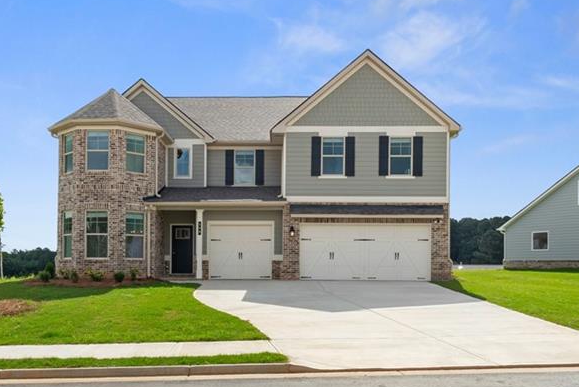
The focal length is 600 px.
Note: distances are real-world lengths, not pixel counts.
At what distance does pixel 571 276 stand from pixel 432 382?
22741 millimetres

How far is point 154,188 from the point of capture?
25.4 metres

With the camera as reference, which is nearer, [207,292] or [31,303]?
[31,303]

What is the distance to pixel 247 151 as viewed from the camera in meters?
28.0

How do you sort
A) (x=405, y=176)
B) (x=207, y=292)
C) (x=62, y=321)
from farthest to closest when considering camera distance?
(x=405, y=176), (x=207, y=292), (x=62, y=321)

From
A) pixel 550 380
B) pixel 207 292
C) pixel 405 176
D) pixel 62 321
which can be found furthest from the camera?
pixel 405 176

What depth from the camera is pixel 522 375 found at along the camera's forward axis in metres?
9.78

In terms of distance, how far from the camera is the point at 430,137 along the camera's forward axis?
2546cm

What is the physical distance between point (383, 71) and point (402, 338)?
15131 mm

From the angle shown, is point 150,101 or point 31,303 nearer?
point 31,303

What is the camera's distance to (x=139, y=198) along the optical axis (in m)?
24.2

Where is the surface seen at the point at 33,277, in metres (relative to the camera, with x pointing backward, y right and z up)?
(-23.90, -10.46, -3.43)

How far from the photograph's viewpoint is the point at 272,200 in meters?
25.4

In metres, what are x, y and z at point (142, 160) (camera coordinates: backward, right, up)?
(-24.63, -6.11, 1.36)

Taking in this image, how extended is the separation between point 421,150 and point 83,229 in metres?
14.2

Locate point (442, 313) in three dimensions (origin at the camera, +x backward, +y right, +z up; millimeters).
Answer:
(-16625, 4226, -3332)

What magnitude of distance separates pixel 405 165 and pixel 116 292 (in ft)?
42.7

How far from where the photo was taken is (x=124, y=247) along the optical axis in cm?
2333

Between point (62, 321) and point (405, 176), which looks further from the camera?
point (405, 176)

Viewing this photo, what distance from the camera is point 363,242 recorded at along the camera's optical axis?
83.0 feet

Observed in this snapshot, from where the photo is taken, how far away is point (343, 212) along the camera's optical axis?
25.0 metres

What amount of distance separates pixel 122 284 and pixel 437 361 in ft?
45.9

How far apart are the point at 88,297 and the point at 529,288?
1546 cm
